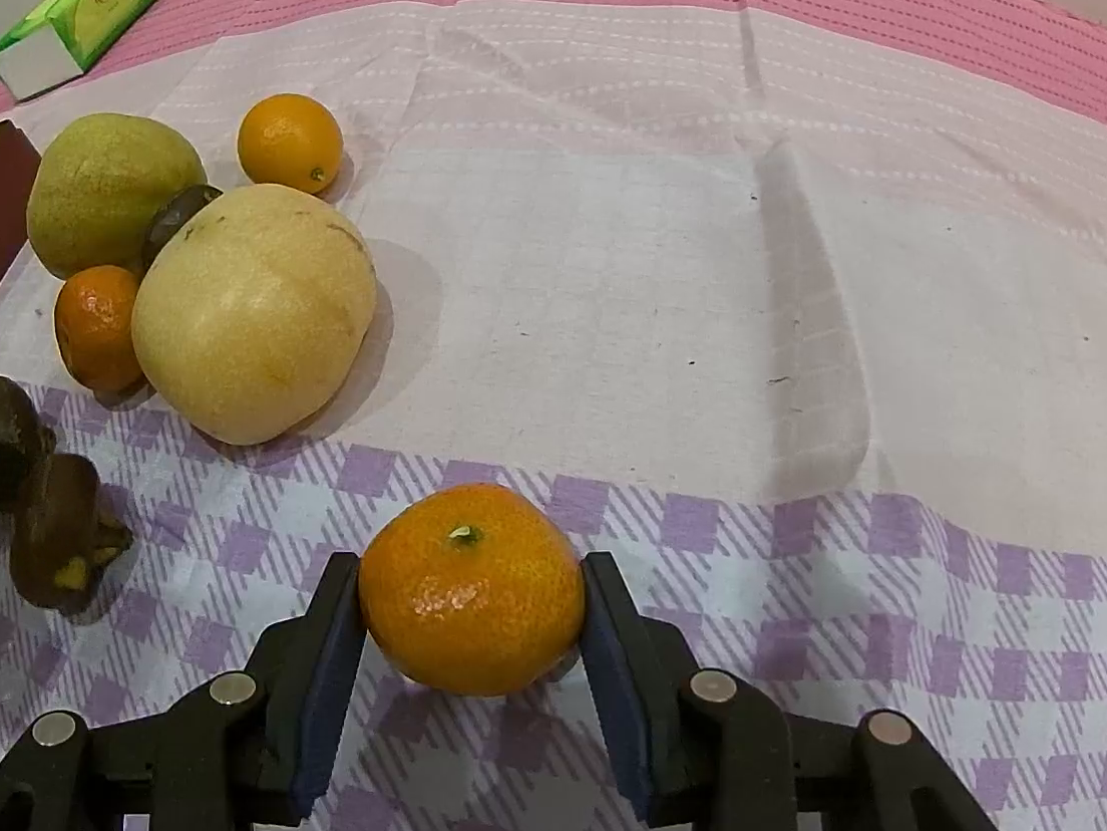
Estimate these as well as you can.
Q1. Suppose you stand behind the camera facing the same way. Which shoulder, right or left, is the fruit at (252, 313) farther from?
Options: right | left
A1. right

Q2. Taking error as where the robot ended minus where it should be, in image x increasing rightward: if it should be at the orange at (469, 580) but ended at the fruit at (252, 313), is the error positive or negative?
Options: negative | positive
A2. negative

